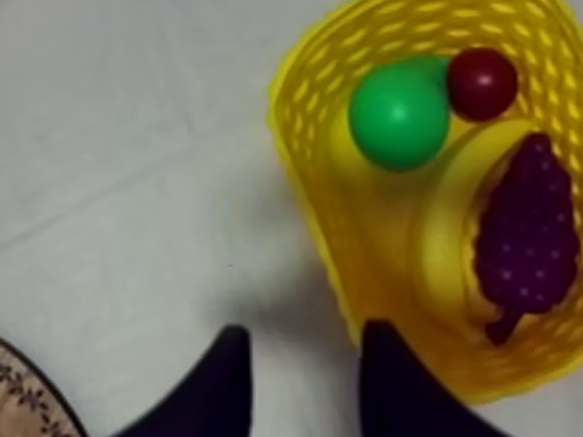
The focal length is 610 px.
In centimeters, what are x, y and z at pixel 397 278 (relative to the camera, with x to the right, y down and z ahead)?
(6.5, 3.7, 36.9)

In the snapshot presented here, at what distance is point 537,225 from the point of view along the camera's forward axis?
0.332 metres

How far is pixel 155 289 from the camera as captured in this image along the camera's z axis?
41.1cm

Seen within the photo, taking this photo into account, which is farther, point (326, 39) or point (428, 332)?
point (428, 332)

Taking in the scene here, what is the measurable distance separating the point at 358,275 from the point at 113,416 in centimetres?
21.4

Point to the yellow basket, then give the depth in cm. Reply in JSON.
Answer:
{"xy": [326, 245], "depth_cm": 28.9}

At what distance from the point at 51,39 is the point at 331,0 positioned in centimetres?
22.6

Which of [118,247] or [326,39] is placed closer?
[326,39]

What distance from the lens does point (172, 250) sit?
1.351 feet

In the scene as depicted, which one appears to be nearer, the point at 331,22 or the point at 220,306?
the point at 331,22

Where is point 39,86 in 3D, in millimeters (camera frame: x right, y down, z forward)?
(-202, -104, 444)

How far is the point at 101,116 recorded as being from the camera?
0.431 m

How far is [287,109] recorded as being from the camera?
315mm

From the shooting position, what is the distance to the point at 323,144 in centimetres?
37.6

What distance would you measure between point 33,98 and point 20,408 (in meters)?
0.241

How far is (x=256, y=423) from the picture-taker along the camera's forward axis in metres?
0.389

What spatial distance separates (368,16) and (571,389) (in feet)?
0.890

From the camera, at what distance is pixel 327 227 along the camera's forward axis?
307 millimetres
